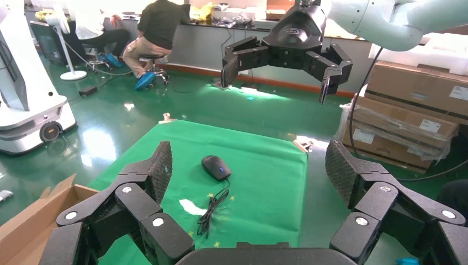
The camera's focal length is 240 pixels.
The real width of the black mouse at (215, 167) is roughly 5.6 cm.
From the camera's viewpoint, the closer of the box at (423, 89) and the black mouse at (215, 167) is the black mouse.
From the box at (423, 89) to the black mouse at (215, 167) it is 153.2 cm.
